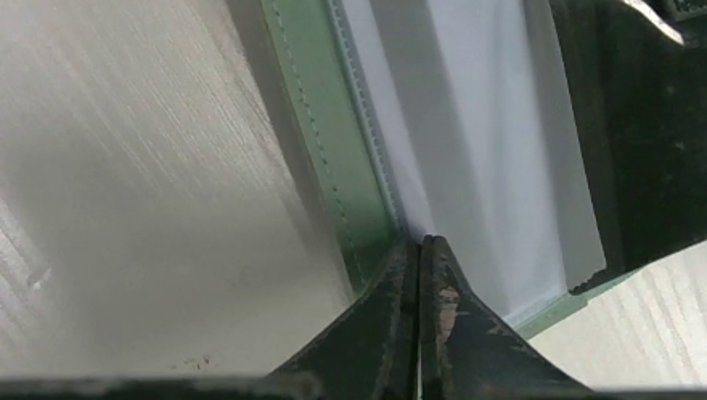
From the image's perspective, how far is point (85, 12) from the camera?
12.3cm

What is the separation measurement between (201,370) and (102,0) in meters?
0.073

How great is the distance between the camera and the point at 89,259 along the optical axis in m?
0.132

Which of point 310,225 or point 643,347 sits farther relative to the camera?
point 643,347

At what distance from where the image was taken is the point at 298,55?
135 mm

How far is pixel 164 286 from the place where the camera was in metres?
0.138

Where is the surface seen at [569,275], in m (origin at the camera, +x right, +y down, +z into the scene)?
(0.054, 0.019, 0.168)

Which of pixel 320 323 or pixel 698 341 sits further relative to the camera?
pixel 698 341

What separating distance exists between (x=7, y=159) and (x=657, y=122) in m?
0.140

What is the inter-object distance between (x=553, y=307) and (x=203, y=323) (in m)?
0.084

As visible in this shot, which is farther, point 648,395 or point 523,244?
point 523,244

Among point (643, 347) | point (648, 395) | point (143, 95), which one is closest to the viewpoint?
point (648, 395)

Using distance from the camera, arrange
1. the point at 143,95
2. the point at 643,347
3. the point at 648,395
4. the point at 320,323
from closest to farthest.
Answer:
the point at 648,395
the point at 143,95
the point at 320,323
the point at 643,347

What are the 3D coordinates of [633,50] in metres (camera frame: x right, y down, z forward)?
(0.066, -0.035, 0.156)

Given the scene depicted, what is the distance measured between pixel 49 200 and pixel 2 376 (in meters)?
0.033

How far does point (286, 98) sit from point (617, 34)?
78 mm

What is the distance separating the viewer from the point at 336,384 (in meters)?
0.077

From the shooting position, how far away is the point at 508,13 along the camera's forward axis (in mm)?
146

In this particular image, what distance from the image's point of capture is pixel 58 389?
3.6 cm

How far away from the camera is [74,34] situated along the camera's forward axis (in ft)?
0.405

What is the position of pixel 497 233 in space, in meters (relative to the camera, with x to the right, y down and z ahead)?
(0.033, 0.008, 0.158)

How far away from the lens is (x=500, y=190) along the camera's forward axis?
6.11 inches

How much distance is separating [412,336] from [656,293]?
12.0 cm
